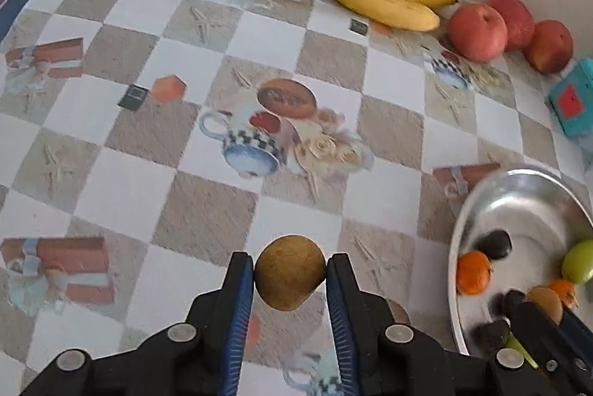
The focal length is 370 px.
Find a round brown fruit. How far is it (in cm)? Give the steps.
Position in the image: (289, 273)
Edge pixels: (261, 298), (316, 243)
Apparent span = √((316 - 261)² + (298 - 243)²) = 78 px
True span ≈ 2.6 cm
Depth = focal length × true span / apparent span = 370 × 2.6 / 78 = 12.3 cm
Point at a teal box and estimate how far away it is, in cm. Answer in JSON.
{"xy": [586, 97], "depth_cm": 33.8}
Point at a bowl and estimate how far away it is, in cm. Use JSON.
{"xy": [514, 193], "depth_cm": 31.2}
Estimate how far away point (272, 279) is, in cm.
11.3
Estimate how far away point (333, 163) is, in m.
0.302
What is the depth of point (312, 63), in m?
0.342
